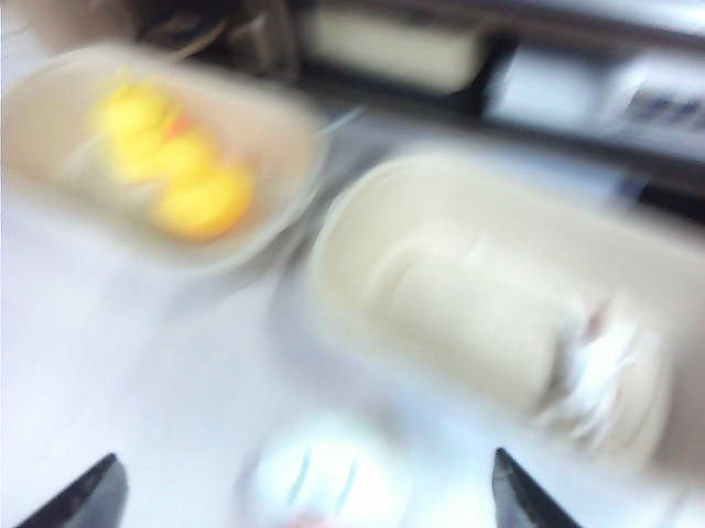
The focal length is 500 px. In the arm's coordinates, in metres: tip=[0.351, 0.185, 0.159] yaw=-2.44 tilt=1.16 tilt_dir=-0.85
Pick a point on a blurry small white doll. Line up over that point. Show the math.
Blurry small white doll: pixel (600, 369)
Spot straight below the gripper: below the picture
Offset right in the picture ≈ 0.109 m
Offset up in the picture ≈ 0.067 m
Picture right, in the arm's axes = (cos(yaw), sin(yaw)) = (cos(-2.44), sin(-2.44)) = (-0.764, -0.645)
Picture up, in the arm's axes = (-sin(yaw), cos(yaw)) = (0.645, -0.764)
Move = offset right × picture right + offset up × picture up = 0.109 × (-0.764, -0.645) + 0.067 × (0.645, -0.764) = (-0.040, -0.121) m
Target = tip + move = (0.351, 0.185) + (-0.040, -0.121) = (0.311, 0.064) m
Distance to move = √((-0.040)² + (-0.121)²) = 0.127 m
Lined up before the move (within 0.02 m)? 0.127 ≥ 0.02, so no
